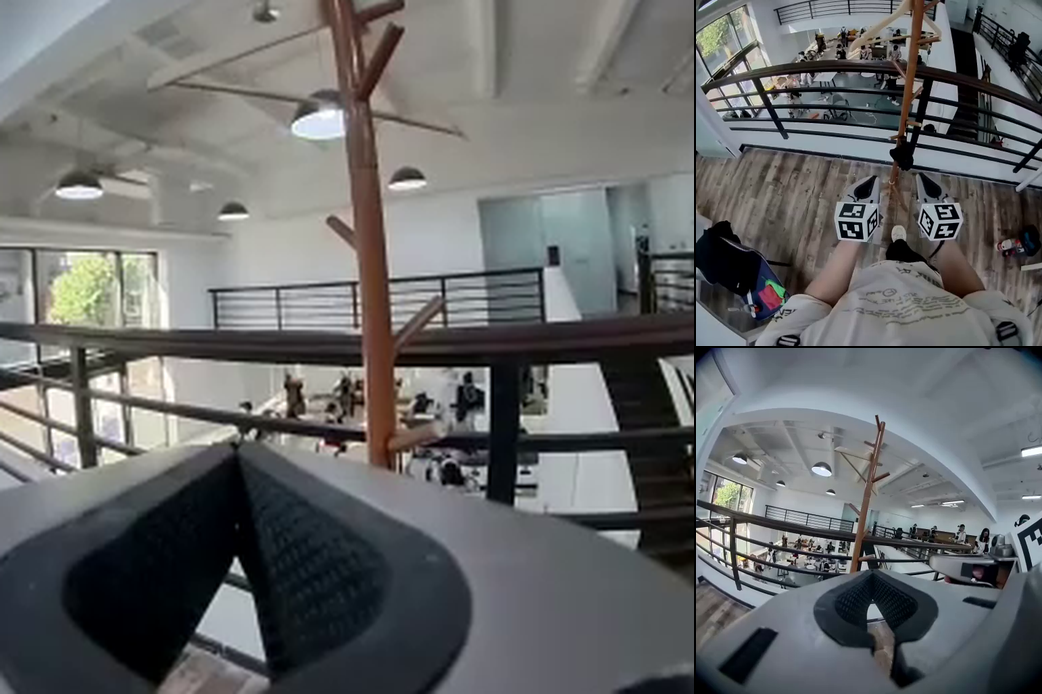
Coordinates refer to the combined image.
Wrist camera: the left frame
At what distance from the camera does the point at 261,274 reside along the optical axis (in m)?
6.784

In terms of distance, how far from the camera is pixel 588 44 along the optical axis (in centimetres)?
391.9

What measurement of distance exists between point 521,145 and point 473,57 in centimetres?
152.6

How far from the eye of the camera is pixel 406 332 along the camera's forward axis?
0.475m

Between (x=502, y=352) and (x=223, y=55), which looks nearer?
(x=223, y=55)

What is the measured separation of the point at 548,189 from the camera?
206.67 inches

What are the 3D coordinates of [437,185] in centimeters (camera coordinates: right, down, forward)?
(138.8, -224.2, 563.8)

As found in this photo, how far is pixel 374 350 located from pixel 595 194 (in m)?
6.209

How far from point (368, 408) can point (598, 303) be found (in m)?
6.074

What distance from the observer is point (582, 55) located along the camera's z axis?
161.52 inches

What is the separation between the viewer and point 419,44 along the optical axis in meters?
3.764

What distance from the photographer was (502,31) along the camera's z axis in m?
3.656

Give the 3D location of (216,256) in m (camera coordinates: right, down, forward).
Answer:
(-2.330, -1.600, 6.885)

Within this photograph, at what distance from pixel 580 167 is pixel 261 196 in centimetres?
484.0

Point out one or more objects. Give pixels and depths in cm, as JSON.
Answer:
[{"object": "coat stand", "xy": [361, 156], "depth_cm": 41.6}]

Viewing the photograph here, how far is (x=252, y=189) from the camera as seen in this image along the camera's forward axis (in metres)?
6.292

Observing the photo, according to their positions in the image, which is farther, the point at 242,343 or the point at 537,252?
the point at 537,252

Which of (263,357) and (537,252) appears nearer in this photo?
(263,357)
